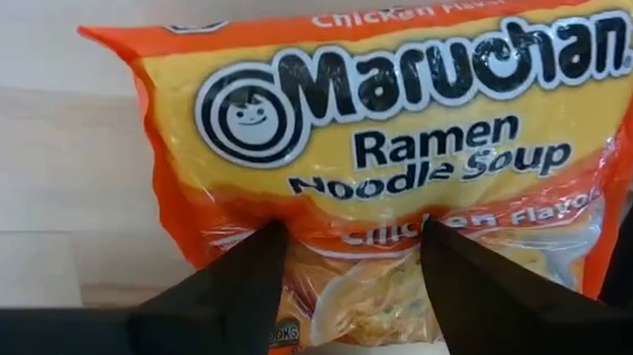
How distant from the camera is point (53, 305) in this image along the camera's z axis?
0.404 ft

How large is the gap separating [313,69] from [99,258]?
0.097m

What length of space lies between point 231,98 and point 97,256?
0.082 meters

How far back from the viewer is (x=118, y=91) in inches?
3.76

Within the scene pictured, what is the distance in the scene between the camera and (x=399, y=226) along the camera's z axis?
3.74 inches

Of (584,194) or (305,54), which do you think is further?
(584,194)

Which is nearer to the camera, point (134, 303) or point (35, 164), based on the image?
point (35, 164)

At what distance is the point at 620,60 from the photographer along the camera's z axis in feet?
0.256

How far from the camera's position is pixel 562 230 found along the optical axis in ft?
0.336

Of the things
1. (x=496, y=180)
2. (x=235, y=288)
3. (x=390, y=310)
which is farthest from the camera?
(x=390, y=310)

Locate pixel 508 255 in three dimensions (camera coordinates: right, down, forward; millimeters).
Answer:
(56, 23, 104)

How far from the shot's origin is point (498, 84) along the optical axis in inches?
2.99

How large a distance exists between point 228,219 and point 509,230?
0.077 meters

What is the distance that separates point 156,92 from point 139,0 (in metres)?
0.032

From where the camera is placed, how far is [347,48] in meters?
0.070

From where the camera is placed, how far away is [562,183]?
9.4 cm

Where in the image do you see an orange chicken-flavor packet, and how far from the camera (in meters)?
[406, 117], 0.077 meters

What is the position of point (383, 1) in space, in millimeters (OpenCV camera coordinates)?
(18, -47, 96)
